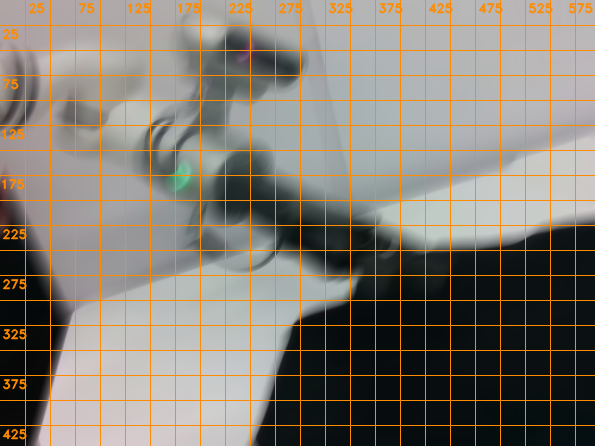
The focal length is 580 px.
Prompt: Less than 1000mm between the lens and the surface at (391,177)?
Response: Yes.

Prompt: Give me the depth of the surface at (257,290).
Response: 635mm.

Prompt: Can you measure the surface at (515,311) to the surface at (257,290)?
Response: 274mm.

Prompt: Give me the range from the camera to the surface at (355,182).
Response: 827mm.

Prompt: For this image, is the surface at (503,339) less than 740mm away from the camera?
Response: Yes.

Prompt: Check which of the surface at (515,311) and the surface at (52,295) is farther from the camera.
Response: The surface at (52,295).

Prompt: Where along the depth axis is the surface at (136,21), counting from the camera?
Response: 699mm.

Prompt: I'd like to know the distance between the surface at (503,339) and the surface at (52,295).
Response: 563mm.

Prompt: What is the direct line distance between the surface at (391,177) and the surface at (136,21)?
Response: 394mm.

